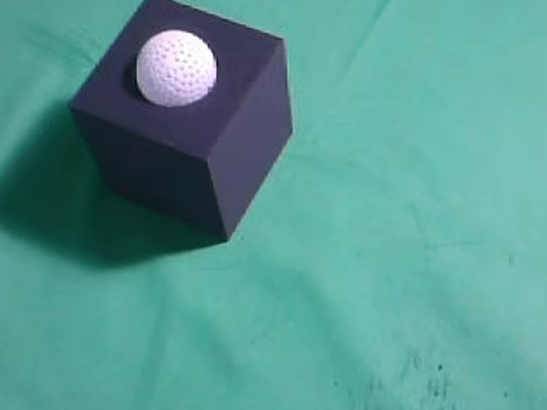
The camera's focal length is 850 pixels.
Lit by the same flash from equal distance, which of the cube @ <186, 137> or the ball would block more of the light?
the cube
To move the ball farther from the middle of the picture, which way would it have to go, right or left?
left
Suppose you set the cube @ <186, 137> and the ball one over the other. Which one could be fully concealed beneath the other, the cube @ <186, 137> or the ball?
the ball
